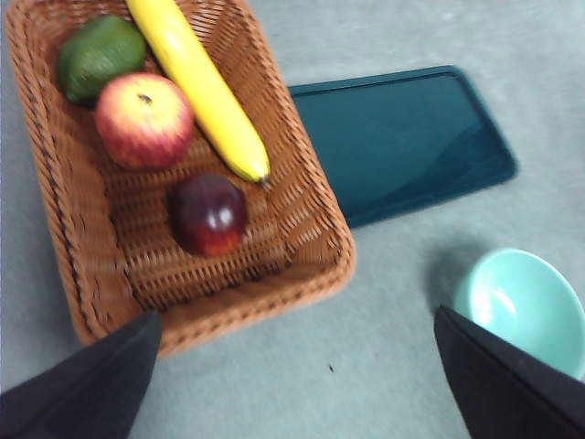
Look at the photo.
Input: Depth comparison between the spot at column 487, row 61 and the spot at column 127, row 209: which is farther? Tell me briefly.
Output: The spot at column 487, row 61, by depth.
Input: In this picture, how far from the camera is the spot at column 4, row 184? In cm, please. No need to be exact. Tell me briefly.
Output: Approximately 32 centimetres.
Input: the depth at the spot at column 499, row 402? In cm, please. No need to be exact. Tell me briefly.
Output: It's 9 centimetres away.
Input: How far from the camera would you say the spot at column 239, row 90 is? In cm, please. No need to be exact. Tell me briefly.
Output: Somewhere near 39 centimetres.
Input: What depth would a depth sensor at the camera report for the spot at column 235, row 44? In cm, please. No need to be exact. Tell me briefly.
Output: The spot at column 235, row 44 sits about 39 centimetres away.
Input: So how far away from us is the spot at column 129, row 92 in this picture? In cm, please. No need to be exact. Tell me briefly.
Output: Depth: 30 centimetres.
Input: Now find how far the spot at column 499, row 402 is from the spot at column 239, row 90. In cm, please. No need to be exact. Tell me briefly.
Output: I get 35 centimetres.
